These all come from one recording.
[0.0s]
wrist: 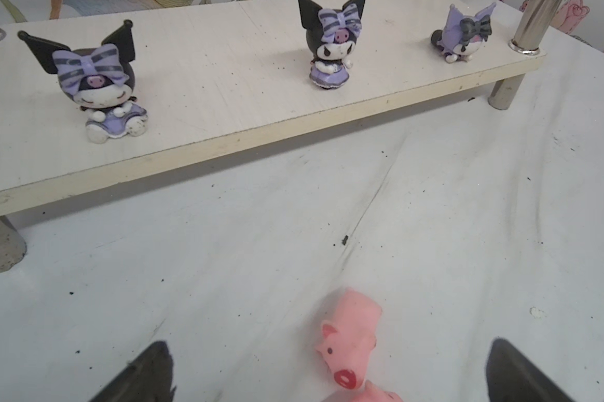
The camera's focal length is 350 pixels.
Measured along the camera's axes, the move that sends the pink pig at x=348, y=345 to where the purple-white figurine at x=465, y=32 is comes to 106mm to the right, 192mm up and 115mm forward.
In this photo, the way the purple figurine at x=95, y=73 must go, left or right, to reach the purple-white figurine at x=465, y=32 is right.
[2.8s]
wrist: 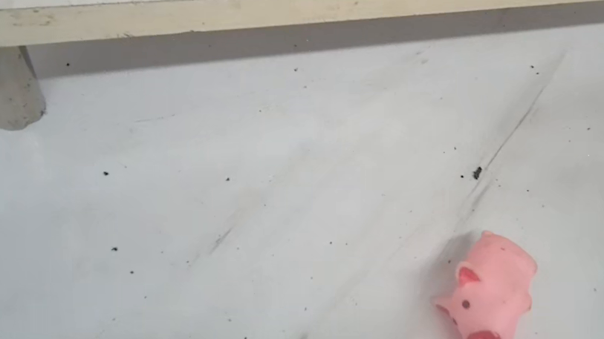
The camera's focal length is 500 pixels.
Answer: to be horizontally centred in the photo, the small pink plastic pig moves left.
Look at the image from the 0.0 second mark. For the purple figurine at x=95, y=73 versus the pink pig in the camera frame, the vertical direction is up.
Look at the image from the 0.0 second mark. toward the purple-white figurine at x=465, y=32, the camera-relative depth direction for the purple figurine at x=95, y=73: farther
